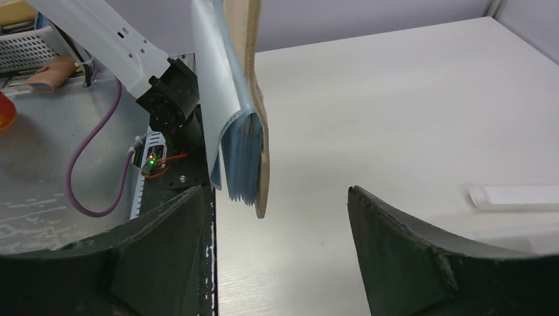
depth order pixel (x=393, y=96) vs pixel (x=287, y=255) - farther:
pixel (x=393, y=96)
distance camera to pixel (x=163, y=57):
40.1 cm
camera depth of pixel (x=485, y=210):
38.9 cm
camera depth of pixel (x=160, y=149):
50.8 cm
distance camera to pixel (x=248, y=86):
10.7 cm
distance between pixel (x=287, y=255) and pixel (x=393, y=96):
37.2 cm
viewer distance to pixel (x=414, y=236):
8.1 cm
